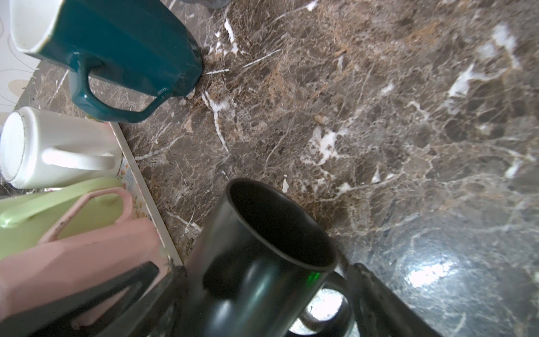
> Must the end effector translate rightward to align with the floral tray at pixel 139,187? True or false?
False
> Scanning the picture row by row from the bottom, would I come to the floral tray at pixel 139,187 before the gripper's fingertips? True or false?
False.
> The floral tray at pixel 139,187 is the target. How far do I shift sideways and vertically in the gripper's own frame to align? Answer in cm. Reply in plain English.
In the gripper's frame, pointing the fingers straight at the floral tray at pixel 139,187 calls for a shift of 15.4 centimetres left and 3.2 centimetres down.
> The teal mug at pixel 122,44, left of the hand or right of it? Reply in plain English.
To center on the teal mug at pixel 122,44, the arm must translate left.
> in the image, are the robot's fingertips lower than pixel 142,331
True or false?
False.
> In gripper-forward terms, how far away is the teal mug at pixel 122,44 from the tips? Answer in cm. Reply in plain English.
The along-axis distance from the fingertips to the teal mug at pixel 122,44 works out to 8.9 centimetres.
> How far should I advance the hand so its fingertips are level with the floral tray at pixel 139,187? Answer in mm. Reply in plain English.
Moving straight along its axis, the tool tip reaches the level of the floral tray at pixel 139,187 after 126 millimetres.
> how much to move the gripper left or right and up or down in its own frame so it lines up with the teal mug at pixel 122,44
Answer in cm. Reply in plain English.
In the gripper frame, pointing the fingers straight at the teal mug at pixel 122,44 calls for a shift of 10.2 centimetres left and 10.1 centimetres up.
